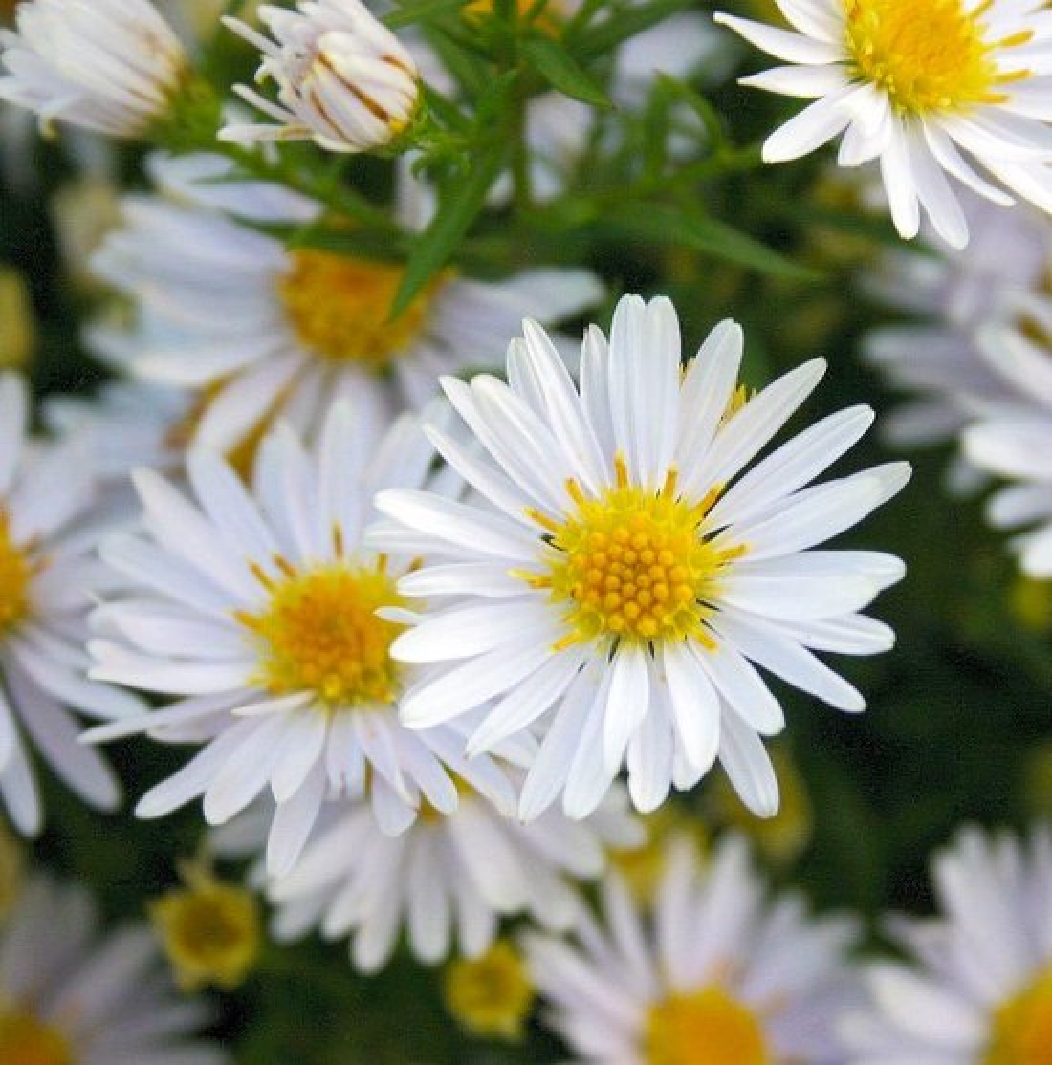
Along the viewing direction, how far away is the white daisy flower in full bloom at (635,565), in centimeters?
13.3
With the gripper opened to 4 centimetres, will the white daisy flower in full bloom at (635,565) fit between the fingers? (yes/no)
Yes
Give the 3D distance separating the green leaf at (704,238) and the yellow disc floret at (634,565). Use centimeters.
2.3
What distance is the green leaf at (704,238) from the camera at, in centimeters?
14.6
